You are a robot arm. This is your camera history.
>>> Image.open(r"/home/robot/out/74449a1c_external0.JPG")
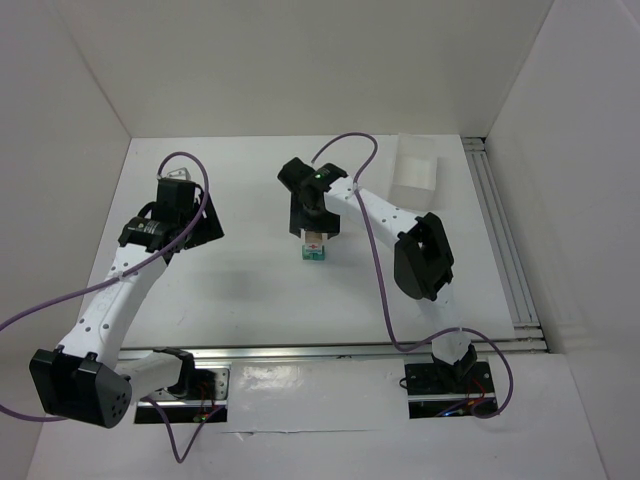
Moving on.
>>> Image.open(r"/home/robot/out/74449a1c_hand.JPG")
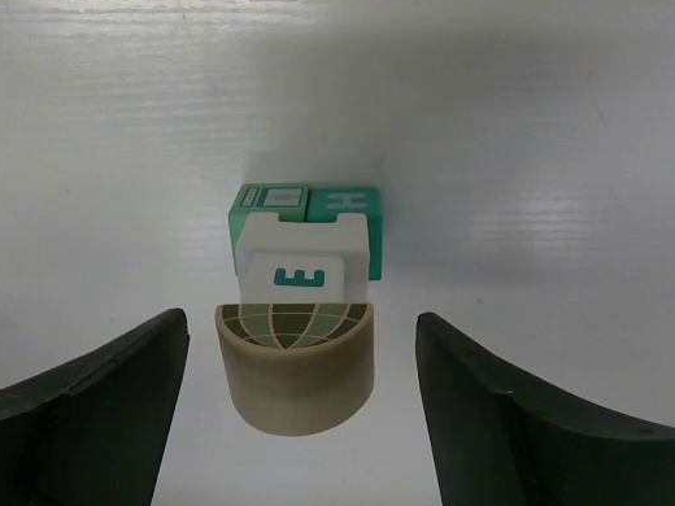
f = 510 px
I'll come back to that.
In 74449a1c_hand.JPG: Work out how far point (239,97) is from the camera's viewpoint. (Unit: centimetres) 20.2 cm
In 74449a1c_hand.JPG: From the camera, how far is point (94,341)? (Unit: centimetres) 26.3 cm
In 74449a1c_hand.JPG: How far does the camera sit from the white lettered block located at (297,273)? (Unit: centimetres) 15.7 cm
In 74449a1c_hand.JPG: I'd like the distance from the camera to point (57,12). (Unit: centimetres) 18.6 cm
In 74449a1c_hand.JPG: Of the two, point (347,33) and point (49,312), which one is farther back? point (49,312)
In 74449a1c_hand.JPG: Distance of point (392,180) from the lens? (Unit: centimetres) 21.9 cm
